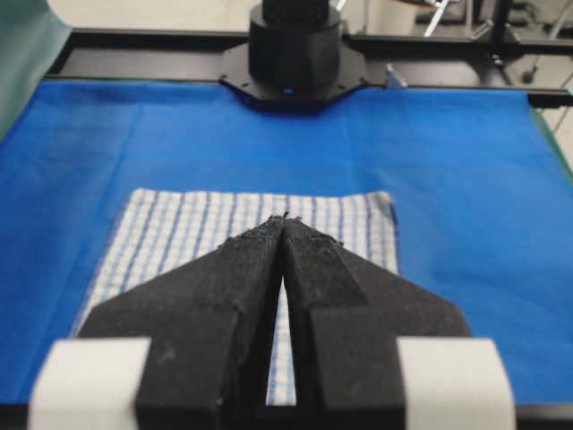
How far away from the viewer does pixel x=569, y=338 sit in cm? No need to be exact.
About 9 centimeters from the camera.

